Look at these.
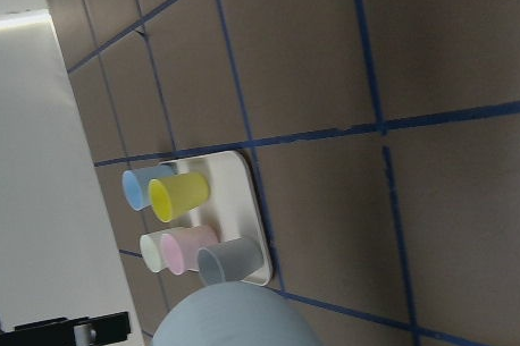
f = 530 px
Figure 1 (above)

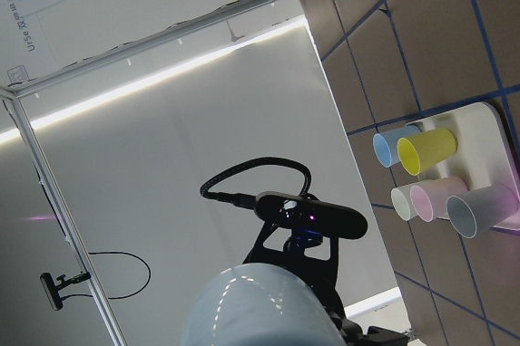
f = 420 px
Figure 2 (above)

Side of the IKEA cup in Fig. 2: right.
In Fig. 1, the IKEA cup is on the left.
